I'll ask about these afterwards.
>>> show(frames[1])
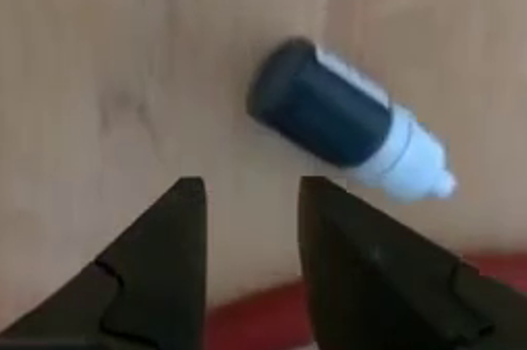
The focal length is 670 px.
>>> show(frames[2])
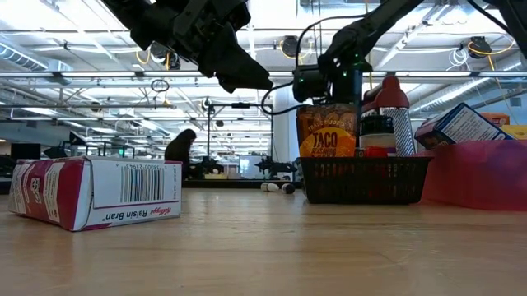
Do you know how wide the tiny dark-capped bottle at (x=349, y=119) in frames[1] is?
0.7 inches
